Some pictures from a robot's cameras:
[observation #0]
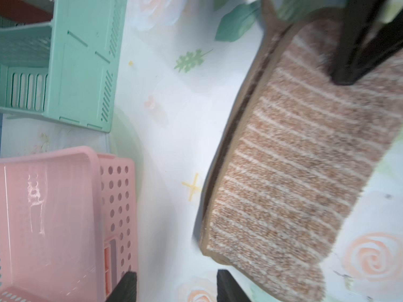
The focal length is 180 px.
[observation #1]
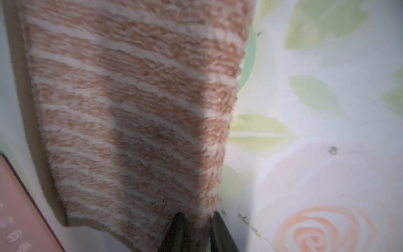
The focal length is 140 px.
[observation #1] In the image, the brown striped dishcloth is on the left.
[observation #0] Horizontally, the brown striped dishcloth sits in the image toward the right.
